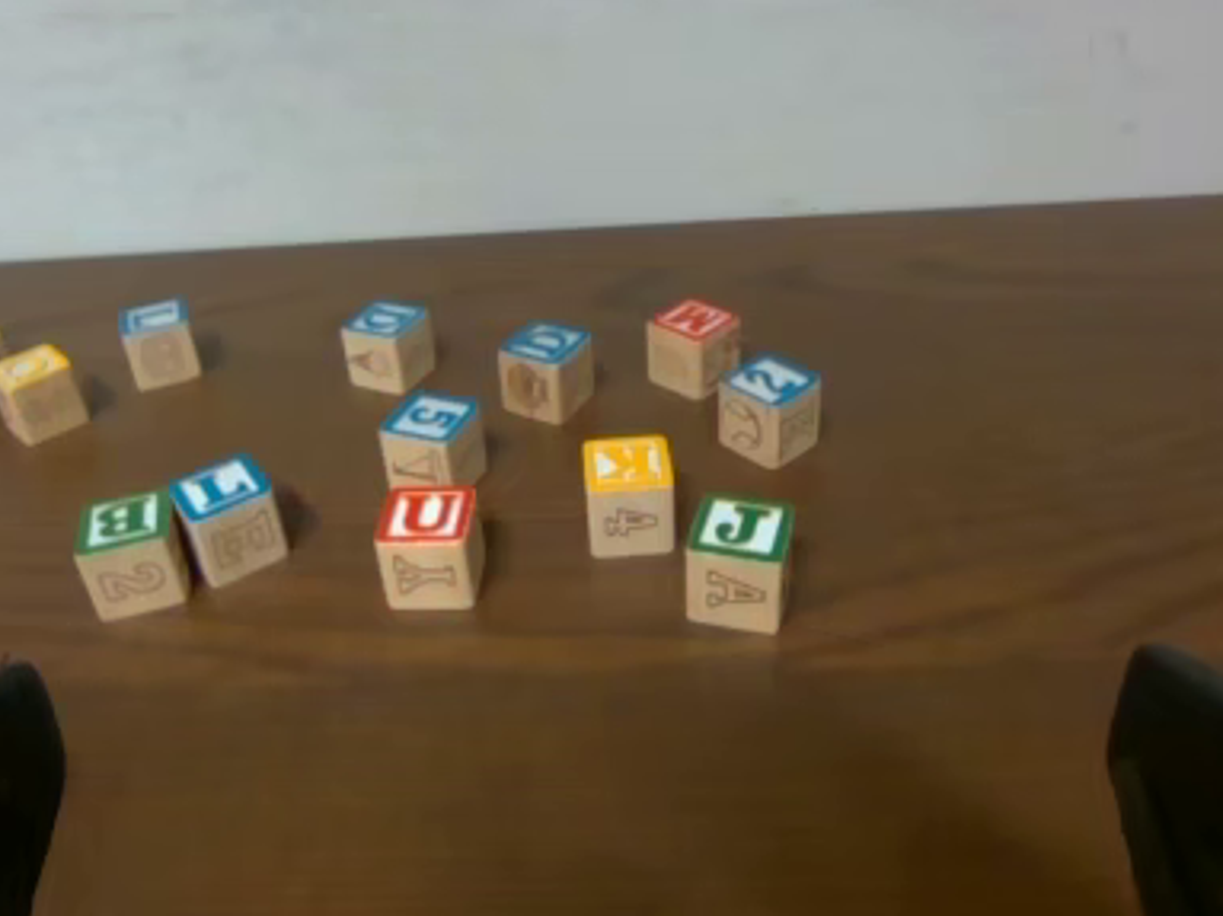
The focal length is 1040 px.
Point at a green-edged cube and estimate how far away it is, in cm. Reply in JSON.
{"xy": [126, 547], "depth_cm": 34.4}
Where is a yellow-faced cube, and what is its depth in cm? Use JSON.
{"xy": [630, 483], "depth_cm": 35.3}
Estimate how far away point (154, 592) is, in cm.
35.6
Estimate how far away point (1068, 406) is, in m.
0.425
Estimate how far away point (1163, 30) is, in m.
0.581
